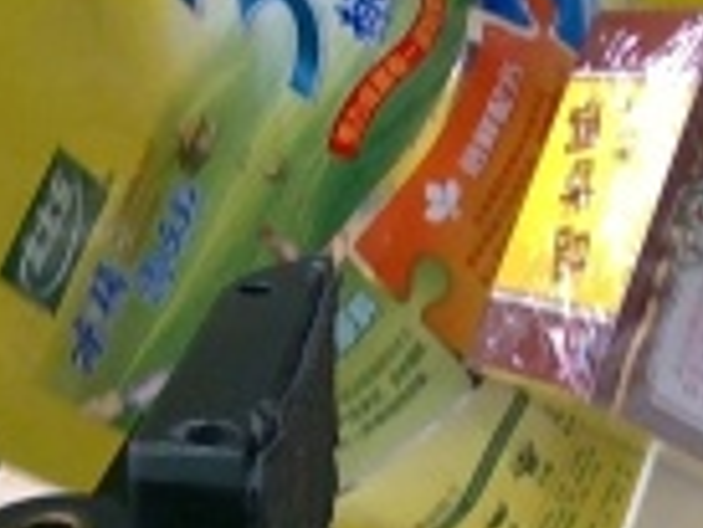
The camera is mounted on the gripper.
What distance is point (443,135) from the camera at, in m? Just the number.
0.168

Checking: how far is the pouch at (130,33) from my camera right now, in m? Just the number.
0.141

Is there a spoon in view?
No.

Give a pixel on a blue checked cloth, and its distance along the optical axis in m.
Not visible.

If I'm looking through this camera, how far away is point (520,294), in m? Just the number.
0.154

